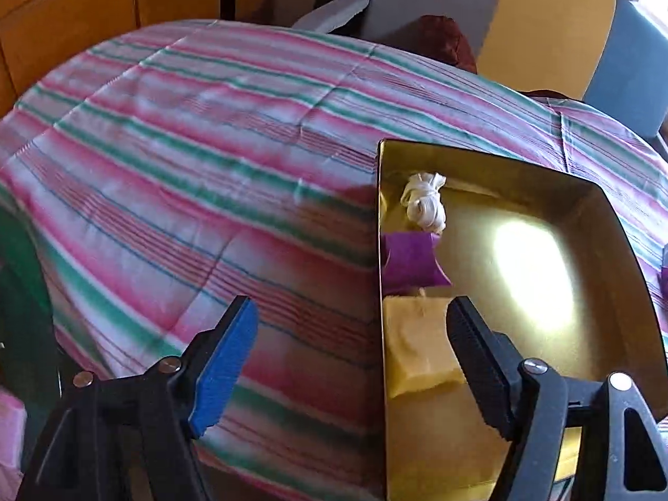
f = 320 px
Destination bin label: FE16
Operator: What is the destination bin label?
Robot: FE16
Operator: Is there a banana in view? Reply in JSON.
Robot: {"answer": "no"}
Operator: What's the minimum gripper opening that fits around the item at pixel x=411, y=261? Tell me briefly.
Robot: Something like 39 mm.
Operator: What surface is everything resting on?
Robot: Things are resting on a surface covered with a striped, multicoloured cloth.
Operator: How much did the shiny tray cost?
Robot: Can't tell from the photo.
